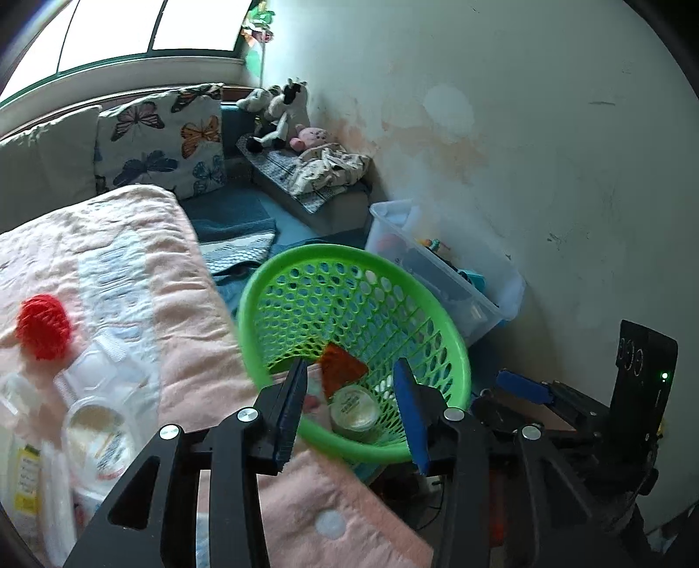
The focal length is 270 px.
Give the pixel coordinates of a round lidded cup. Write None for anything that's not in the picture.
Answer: (355, 409)
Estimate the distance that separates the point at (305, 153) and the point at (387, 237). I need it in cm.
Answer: 55.1 cm
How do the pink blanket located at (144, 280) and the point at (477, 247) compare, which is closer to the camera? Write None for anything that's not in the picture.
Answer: the pink blanket located at (144, 280)
